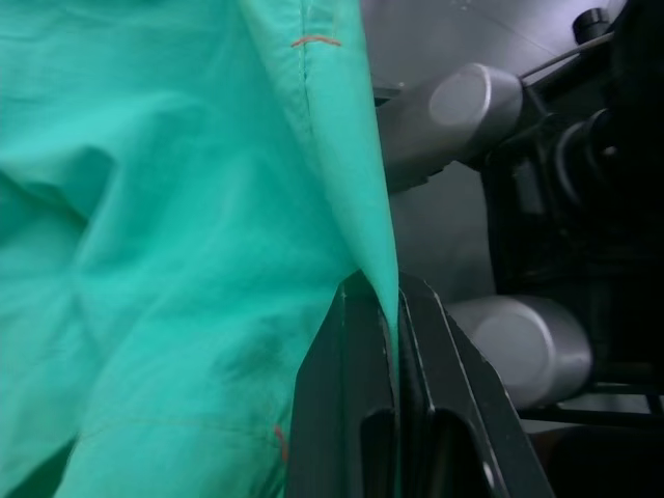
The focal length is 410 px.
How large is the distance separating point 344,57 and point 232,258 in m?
0.052

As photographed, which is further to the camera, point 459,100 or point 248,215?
point 459,100

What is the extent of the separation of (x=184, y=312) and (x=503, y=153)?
0.372 metres

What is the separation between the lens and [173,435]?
0.075 meters

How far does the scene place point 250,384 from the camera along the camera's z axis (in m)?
0.084

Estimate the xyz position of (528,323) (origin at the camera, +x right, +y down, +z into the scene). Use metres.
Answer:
(0.153, 0.058, 0.318)

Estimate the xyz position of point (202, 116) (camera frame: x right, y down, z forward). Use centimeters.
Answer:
(-3.7, -3.8, 11.9)

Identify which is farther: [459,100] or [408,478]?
[459,100]

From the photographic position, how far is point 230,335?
90mm

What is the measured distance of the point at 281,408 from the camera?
0.083 m

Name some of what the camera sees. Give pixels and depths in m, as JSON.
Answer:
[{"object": "teal cloth", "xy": [177, 208], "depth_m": 0.111}]

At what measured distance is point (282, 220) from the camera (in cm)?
10.3

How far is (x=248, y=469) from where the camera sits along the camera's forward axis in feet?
0.241

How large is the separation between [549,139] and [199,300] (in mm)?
352

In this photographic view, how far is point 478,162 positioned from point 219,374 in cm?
40.3

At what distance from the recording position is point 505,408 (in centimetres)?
6.1

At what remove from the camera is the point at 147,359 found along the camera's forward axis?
8.7 centimetres
